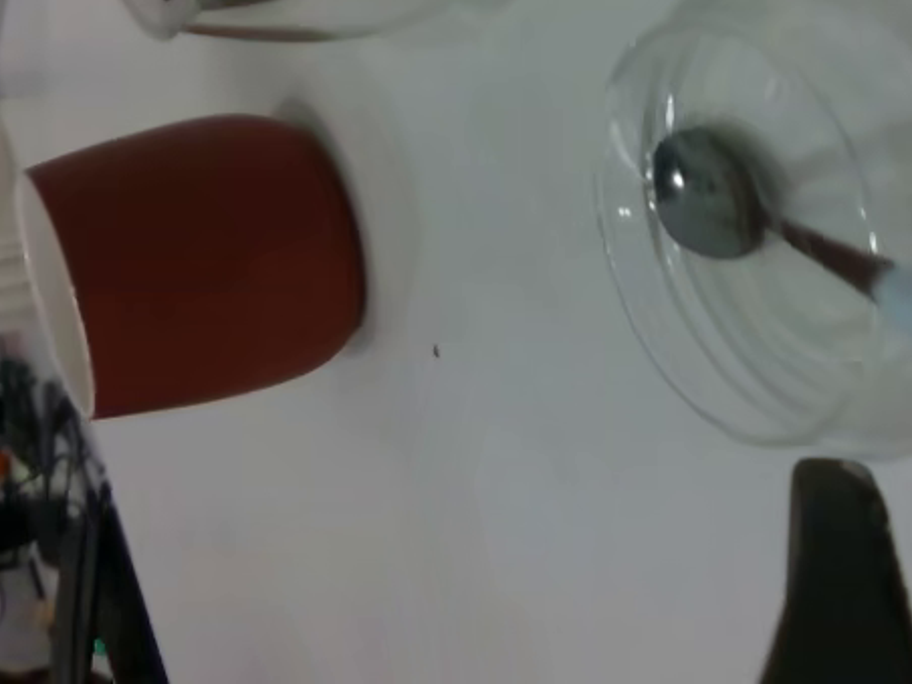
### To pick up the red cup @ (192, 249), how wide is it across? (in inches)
Around 4.4 inches, I'd say.

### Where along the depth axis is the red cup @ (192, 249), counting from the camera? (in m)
The camera is 0.371 metres from the red cup @ (192, 249).

